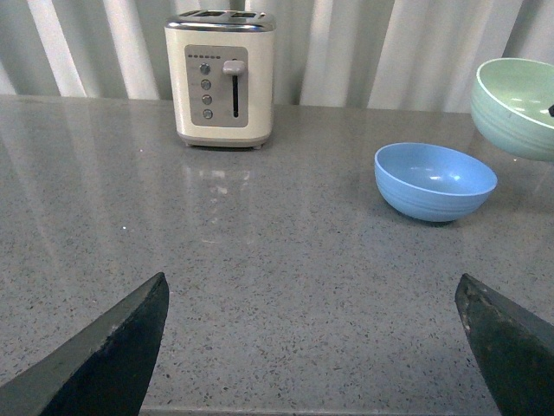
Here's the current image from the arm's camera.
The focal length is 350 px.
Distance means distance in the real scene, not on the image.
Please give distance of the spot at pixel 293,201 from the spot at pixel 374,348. around 21.3 cm
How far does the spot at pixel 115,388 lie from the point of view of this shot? around 7.3 cm
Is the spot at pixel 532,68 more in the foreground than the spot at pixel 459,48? yes
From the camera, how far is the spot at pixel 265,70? around 48.4 cm
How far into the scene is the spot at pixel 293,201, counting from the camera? around 42.5 cm
